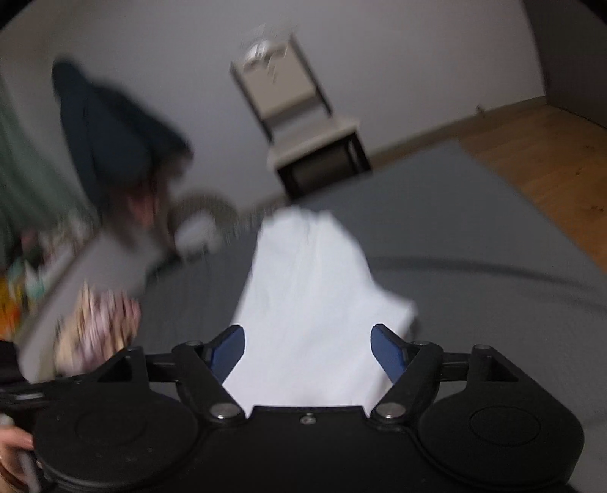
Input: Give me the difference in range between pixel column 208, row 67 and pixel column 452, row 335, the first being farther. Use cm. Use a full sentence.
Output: Along the depth axis, pixel column 208, row 67 lies beyond pixel column 452, row 335 by 90.4 cm.
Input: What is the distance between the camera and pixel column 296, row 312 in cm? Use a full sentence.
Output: Along the camera's viewing axis, pixel column 296, row 312 is 33.5 cm out.
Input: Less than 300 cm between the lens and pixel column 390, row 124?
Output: yes
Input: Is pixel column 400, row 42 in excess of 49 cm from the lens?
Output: yes
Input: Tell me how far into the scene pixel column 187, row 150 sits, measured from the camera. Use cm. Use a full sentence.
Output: From the lens, pixel column 187, row 150 is about 140.6 cm away.
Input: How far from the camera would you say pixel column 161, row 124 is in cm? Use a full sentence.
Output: The scene depth at pixel column 161, row 124 is 119.7 cm.
